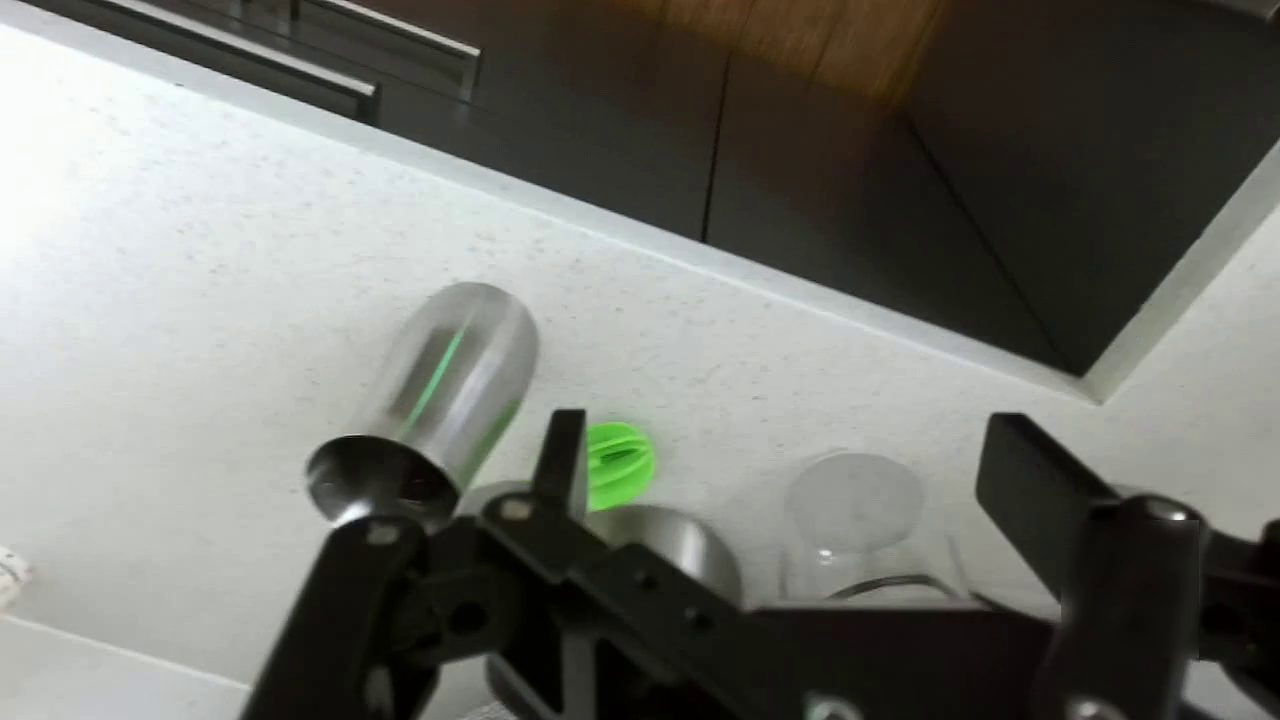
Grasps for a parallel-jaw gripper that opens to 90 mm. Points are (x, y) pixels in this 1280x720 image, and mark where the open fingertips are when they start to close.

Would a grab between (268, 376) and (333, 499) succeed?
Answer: No

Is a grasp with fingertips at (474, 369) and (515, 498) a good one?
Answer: No

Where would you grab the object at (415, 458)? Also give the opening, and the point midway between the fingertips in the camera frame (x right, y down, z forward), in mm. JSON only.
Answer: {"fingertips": [[326, 406], [489, 477]], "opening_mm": 90, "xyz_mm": [-121, 41, 380]}

